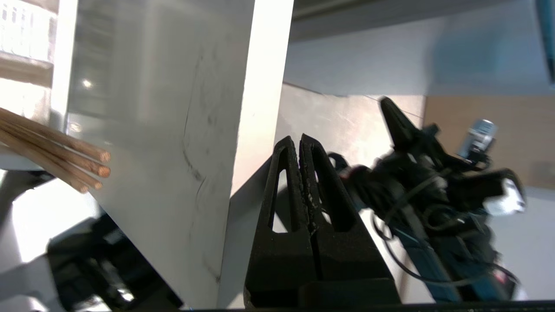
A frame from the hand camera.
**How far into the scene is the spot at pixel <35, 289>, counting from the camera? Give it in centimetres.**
48.8

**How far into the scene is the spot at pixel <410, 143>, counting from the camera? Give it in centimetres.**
43.7

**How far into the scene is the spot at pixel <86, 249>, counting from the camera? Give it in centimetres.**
53.5

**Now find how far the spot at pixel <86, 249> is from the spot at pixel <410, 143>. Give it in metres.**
0.613

